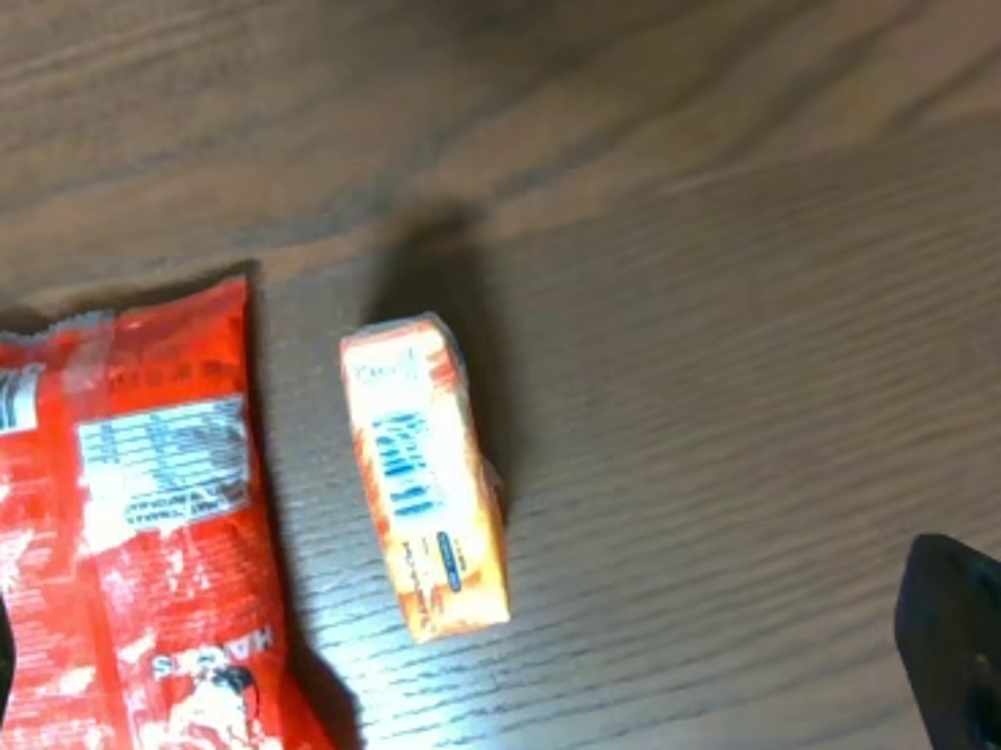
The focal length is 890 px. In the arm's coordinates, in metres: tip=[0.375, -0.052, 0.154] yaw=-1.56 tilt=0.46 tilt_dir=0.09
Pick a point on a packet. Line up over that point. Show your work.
Packet: at (418, 456)
Where the gripper would land: (450, 470)
Gap right in the image ≈ -0.007 m
Gap up in the image ≈ 0.003 m
Image right, in the arm's axes = (cos(yaw), sin(yaw)) = (cos(-1.56), sin(-1.56)) = (0.011, -1.000)
Image up, in the arm's axes = (-sin(yaw), cos(yaw)) = (1.000, 0.011)
Move = gap right · image right + gap up · image up = -0.007 · (0.011, -1.000) + 0.003 · (1.000, 0.011) = (0.003, 0.007) m
New position = tip + move = (0.375, -0.052) + (0.003, 0.007) = (0.378, -0.045) m
Distance to move = √(0.003² + 0.007²) = 0.008 m
Lined up already (within 0.02 m)? 0.008 < 0.02, so yes
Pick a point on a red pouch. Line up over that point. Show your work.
Red pouch: at (66, 435)
Where the gripper would land: (450, 470)
Gap right in the image ≈ -0.101 m
Gap up in the image ≈ 0.005 m
Image right, in the arm's axes = (cos(yaw), sin(yaw)) = (cos(-1.56), sin(-1.56)) = (0.011, -1.000)
Image up, in the arm's axes = (-sin(yaw), cos(yaw)) = (1.000, 0.011)
Move = gap right · image right + gap up · image up = -0.101 · (0.011, -1.000) + 0.005 · (1.000, 0.011) = (0.004, 0.101) m
New position = tip + move = (0.375, -0.052) + (0.004, 0.101) = (0.379, 0.049) m
Distance to move = √(0.004² + 0.101²) = 0.101 m
Lined up already (within 0.02 m)? 0.101 ≥ 0.02, so no
